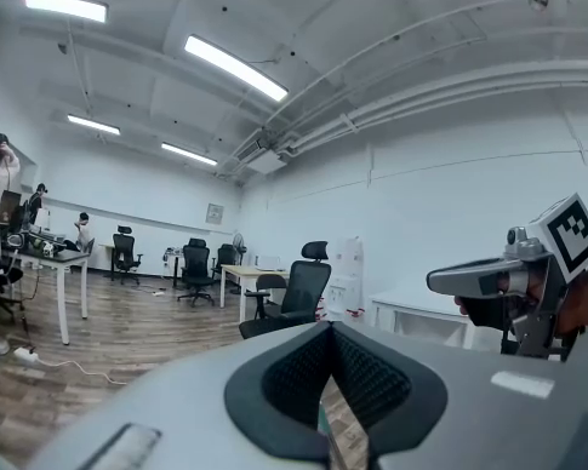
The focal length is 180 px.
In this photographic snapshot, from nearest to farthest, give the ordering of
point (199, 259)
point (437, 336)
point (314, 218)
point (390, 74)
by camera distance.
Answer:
point (437, 336) → point (390, 74) → point (314, 218) → point (199, 259)

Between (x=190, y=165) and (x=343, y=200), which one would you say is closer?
(x=343, y=200)

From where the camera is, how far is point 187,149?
3669 millimetres

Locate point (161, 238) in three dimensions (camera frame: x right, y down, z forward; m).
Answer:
(-3.295, 0.068, 4.148)

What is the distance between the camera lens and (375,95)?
6.808 ft

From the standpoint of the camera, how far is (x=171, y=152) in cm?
385.7

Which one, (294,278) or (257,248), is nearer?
(294,278)

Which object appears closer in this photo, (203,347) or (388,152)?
(203,347)

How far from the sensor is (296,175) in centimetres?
337.7

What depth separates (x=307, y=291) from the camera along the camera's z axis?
58.39 inches

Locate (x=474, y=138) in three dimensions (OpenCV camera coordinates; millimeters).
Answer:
(1781, -1014, 1162)

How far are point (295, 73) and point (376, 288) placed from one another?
10.026 feet

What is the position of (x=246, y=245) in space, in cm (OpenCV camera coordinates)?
(-117.3, 25.2, 450.9)

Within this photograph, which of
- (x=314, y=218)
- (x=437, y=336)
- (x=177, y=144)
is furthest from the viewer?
(x=177, y=144)

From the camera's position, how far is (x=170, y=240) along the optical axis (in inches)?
168.33

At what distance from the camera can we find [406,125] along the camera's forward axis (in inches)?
71.31

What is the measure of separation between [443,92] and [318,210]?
2189 mm

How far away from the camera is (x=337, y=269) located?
79.99 inches

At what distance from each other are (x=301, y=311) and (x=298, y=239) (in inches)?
73.10

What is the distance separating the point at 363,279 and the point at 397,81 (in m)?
2.707

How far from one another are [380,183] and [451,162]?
2.807 feet

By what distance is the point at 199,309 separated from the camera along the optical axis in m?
2.682

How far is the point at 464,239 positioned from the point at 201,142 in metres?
4.766
